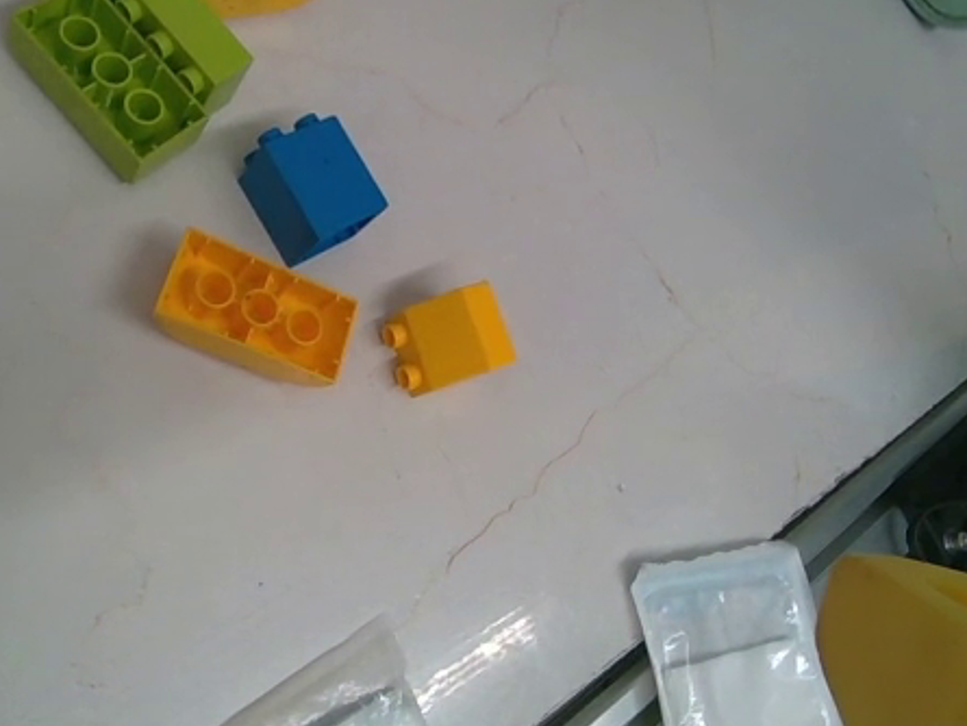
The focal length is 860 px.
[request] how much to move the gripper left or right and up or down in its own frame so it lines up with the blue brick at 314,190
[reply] It's 2.4 cm to the left and 2.4 cm down.
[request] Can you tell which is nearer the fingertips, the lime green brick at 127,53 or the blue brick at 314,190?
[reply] The blue brick is nearest.
